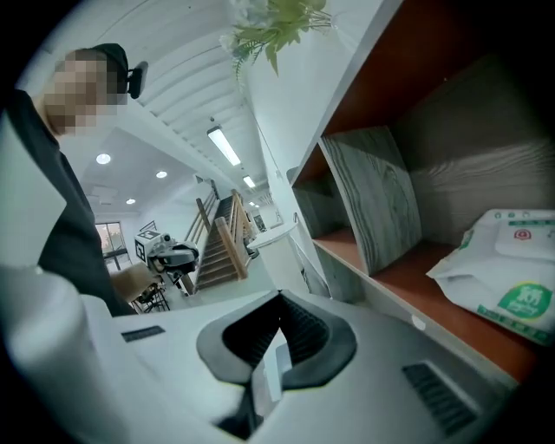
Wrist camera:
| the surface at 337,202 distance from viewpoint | 0.43 metres |
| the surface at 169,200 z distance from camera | 3.04 metres |
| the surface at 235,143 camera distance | 2.32 metres |
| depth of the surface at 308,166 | 0.26 metres |
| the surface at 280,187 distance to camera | 1.81 metres |
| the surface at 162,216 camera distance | 2.71 metres |
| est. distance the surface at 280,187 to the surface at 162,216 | 3.17 metres |
